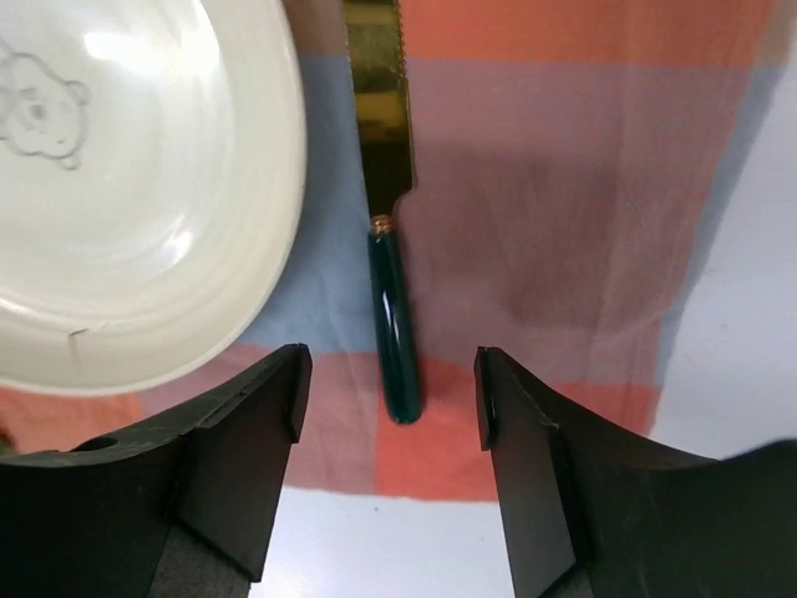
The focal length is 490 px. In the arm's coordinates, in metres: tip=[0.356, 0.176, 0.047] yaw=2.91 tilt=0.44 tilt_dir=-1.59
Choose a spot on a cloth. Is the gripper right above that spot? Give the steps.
Cloth: at (579, 125)
Spot straight below the gripper: (400, 318)
Error right in the image ≈ 0.052 m
Error up in the image ≈ 0.066 m
Image right, in the arm's axes = (cos(yaw), sin(yaw)) = (cos(2.91), sin(2.91)) = (-0.973, 0.230)
Image up, in the arm's axes = (-sin(yaw), cos(yaw)) = (-0.230, -0.973)
Move = error right * image right + error up * image up = 0.052 * (-0.973, 0.230) + 0.066 * (-0.230, -0.973) = (-0.066, -0.052) m
Goal = tip + move = (0.356, 0.176) + (-0.066, -0.052) = (0.290, 0.124) m
Distance to move = sqrt((-0.066)^2 + (-0.052)^2) = 0.084 m
Lined up (within 0.02 m)? 0.084 >= 0.02, so no
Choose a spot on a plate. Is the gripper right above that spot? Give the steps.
Plate: at (153, 146)
Spot straight below the gripper: (400, 318)
Error right in the image ≈ -0.079 m
Error up in the image ≈ 0.059 m
Image right, in the arm's axes = (cos(yaw), sin(yaw)) = (cos(2.91), sin(2.91)) = (-0.973, 0.230)
Image up, in the arm's axes = (-sin(yaw), cos(yaw)) = (-0.230, -0.973)
Move = error right * image right + error up * image up = -0.079 * (-0.973, 0.230) + 0.059 * (-0.230, -0.973) = (0.063, -0.076) m
Goal = tip + move = (0.356, 0.176) + (0.063, -0.076) = (0.419, 0.100) m
Distance to move = sqrt(0.063^2 + (-0.076)^2) = 0.099 m
Lined up (within 0.02 m)? 0.099 >= 0.02, so no
